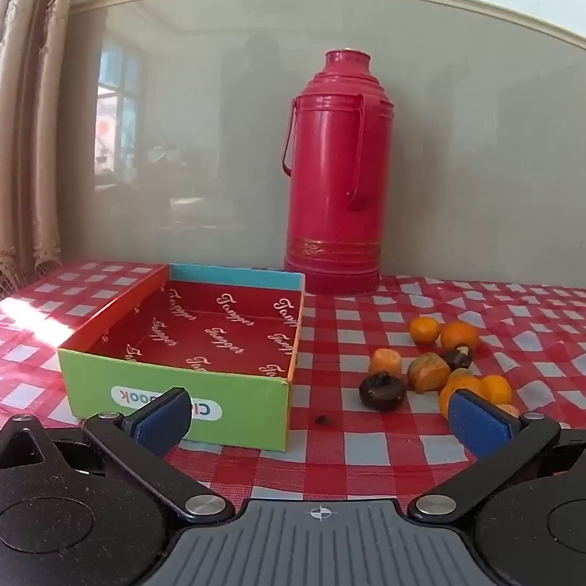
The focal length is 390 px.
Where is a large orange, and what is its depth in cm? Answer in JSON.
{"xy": [457, 333], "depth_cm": 39.4}
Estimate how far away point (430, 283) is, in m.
0.65
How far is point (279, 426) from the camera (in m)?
0.24
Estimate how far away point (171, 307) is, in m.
0.46
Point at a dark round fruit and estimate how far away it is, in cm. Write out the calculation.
Location: (380, 390)
Edge pixels: (373, 409), (390, 374)
Apparent size = √((390 − 373)² + (409 − 374)²) = 39 px
Physical size ≈ 3.2 cm
Distance = focal length × physical size ÷ apparent size = 390 × 3.2 ÷ 39 = 32.0 cm
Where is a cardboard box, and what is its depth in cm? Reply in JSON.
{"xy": [211, 331], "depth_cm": 41.2}
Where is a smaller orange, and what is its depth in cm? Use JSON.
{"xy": [425, 328], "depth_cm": 42.1}
